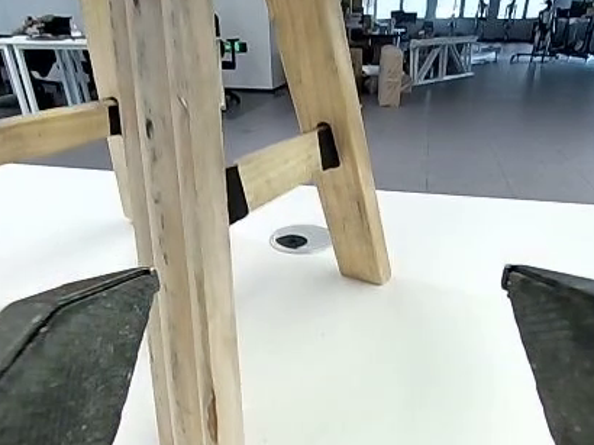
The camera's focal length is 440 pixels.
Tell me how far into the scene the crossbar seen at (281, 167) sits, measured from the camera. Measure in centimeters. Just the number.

22.5

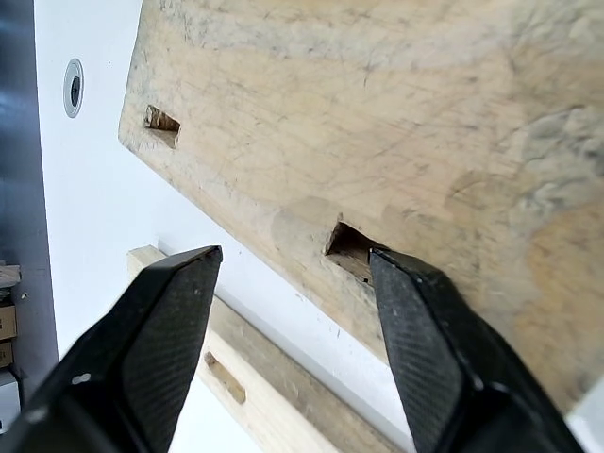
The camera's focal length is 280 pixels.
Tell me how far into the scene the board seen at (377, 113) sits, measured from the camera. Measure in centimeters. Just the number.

8.9

